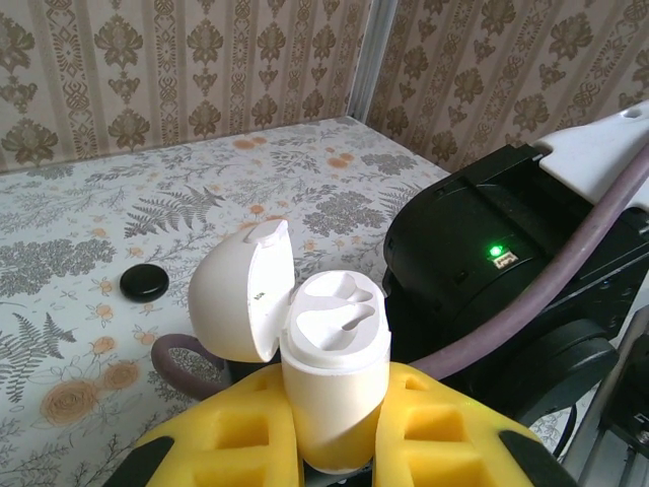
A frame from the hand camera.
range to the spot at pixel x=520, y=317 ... 0.106 m
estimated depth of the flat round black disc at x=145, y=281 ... 0.422 m
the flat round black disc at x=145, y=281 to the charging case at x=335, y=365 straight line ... 0.408 m
